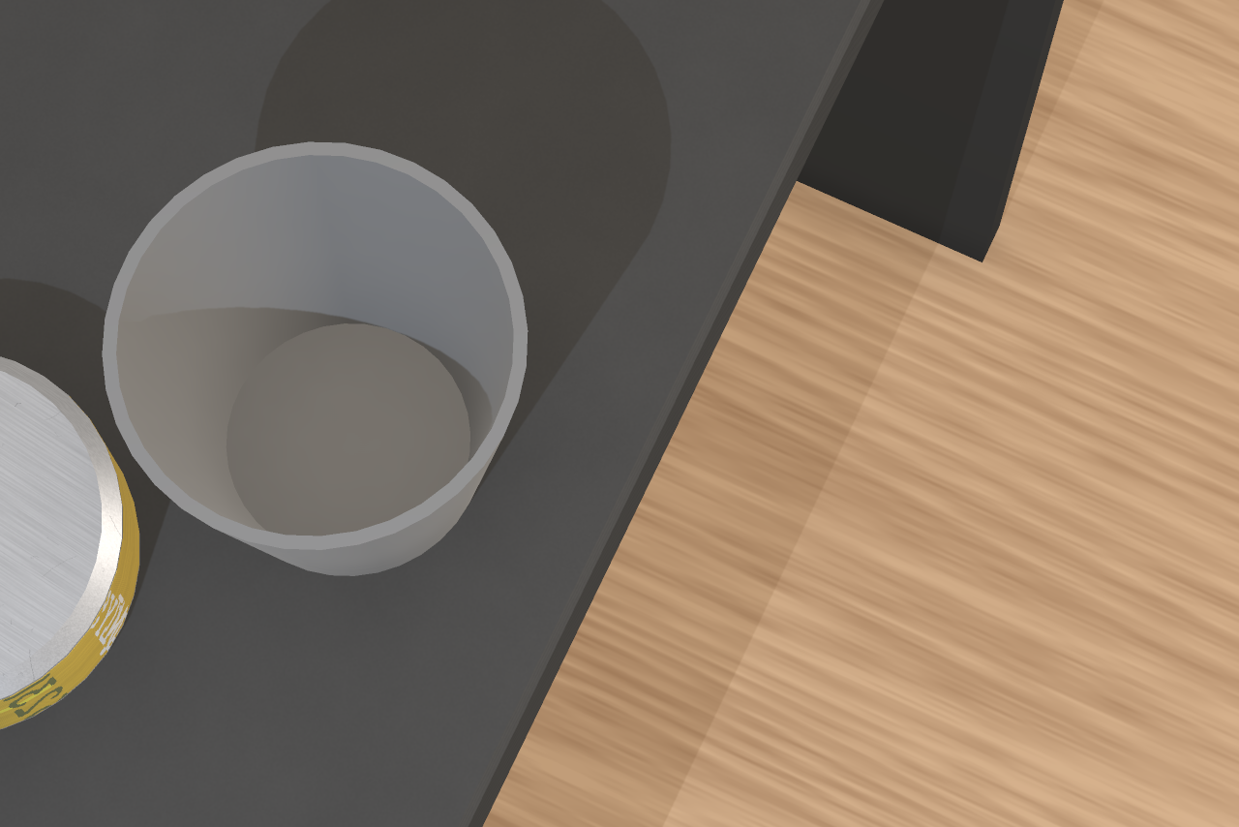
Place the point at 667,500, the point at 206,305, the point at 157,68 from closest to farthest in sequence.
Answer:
1. the point at 206,305
2. the point at 157,68
3. the point at 667,500

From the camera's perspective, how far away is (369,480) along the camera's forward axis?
0.811 meters

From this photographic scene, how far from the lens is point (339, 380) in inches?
32.18

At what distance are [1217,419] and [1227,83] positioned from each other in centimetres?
16.8

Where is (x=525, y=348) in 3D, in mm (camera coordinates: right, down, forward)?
(-20, -14, 736)

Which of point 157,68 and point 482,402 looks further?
point 157,68

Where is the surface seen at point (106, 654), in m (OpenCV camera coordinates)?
(-0.119, 0.056, 0.805)

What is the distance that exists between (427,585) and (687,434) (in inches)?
32.62

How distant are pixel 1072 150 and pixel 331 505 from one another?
91.6 centimetres

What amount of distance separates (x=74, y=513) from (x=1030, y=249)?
938 mm

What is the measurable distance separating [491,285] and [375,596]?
0.308ft

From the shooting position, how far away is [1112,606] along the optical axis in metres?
1.607

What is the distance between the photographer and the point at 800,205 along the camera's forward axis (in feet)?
5.452

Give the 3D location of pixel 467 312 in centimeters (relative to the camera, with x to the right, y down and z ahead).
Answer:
(-3.4, -2.3, 78.0)

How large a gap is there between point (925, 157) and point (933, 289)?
0.354 feet

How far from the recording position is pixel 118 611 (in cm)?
79.3

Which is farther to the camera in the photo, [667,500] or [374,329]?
[667,500]

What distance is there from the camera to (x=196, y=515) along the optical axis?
0.727 meters

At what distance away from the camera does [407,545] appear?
0.769 meters

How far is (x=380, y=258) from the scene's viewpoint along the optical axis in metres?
0.788

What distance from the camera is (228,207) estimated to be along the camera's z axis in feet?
2.486

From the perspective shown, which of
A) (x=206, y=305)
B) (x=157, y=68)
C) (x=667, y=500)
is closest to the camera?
(x=206, y=305)
